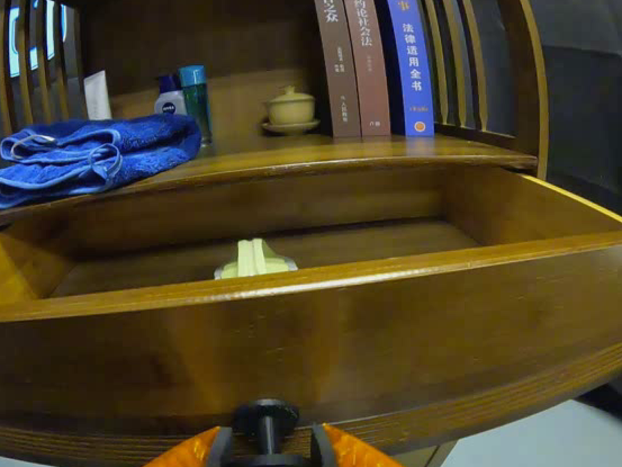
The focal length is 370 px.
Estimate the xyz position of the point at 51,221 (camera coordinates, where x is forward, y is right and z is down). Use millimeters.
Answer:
(342, -290, -27)

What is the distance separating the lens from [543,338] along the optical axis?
136 mm

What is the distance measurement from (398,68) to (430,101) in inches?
2.41

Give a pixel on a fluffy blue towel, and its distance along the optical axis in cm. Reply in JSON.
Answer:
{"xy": [92, 155], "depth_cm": 25.7}

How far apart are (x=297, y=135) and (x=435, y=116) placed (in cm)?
19.6

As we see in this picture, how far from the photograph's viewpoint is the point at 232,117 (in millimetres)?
566

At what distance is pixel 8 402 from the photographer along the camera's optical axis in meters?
0.108

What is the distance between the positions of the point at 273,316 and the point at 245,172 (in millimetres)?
181

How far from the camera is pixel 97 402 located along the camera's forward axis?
11.4cm

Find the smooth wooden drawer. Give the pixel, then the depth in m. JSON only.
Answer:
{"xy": [268, 332], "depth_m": 0.115}

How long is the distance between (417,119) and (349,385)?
1.306ft

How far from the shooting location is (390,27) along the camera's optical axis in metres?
0.383

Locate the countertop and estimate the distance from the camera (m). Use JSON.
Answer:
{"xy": [334, 158], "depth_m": 0.290}

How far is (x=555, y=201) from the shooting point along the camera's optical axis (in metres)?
0.253

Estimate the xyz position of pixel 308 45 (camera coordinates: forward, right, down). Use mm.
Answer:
(532, 5, -356)

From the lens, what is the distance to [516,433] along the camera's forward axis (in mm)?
478

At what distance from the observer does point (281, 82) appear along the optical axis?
0.552 metres

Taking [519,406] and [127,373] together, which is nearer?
[127,373]

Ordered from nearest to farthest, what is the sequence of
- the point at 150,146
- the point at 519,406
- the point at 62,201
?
the point at 519,406 < the point at 62,201 < the point at 150,146

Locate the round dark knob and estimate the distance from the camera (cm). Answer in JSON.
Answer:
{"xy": [264, 420], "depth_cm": 11.8}

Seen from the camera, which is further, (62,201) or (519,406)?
(62,201)
